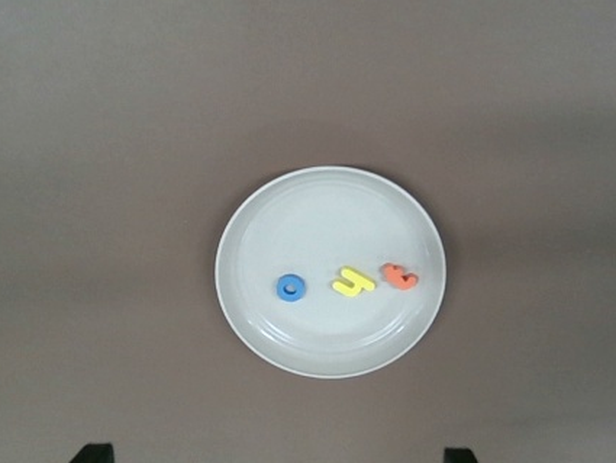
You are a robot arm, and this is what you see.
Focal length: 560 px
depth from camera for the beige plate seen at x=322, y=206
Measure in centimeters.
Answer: 48.2 cm.
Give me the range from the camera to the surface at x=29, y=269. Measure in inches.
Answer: 20.5 in.
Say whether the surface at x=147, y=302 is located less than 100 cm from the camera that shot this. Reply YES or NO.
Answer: YES.
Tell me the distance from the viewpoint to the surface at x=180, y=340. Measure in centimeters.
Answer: 53.8 cm.
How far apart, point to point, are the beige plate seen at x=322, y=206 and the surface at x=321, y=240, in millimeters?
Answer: 31 mm.
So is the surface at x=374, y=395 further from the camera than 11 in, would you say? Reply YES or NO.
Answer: YES.
